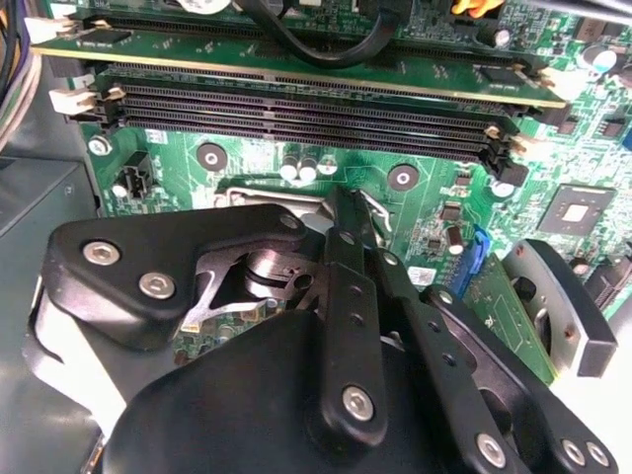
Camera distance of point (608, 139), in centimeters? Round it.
That's 14 cm.

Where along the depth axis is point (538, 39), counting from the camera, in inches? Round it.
5 in.

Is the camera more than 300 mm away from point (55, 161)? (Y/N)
N.

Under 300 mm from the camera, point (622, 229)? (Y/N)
Y.

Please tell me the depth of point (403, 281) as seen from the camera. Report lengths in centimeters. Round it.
The camera is 12 cm from point (403, 281).

